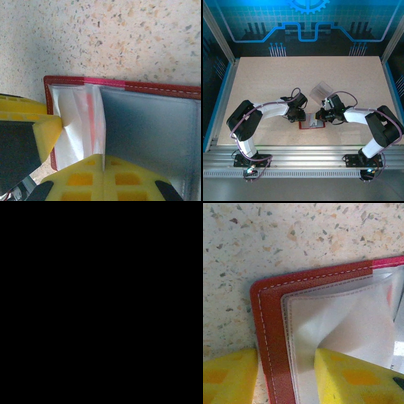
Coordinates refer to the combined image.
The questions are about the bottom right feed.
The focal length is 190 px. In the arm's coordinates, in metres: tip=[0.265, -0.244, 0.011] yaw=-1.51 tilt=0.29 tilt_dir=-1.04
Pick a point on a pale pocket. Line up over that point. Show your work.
Pale pocket: pixel (340, 318)
Spot straight below the gripper: (285, 357)
Gap right in the image: about 0.025 m
Gap up in the image: about 0.021 m
Image right, in the arm's axes = (cos(yaw), sin(yaw)) = (cos(-1.51), sin(-1.51)) = (0.061, -0.998)
Image up, in the arm's axes = (-sin(yaw), cos(yaw)) = (0.998, 0.061)
Move = gap right * image right + gap up * image up = 0.025 * (0.061, -0.998) + 0.021 * (0.998, 0.061) = (0.022, -0.024) m
Target = tip + move = (0.265, -0.244) + (0.022, -0.024) = (0.287, -0.268) m
Distance to move = sqrt(0.022^2 + (-0.024)^2) = 0.033 m
Already lined up (within 0.02 m)? 0.033 >= 0.02, so no
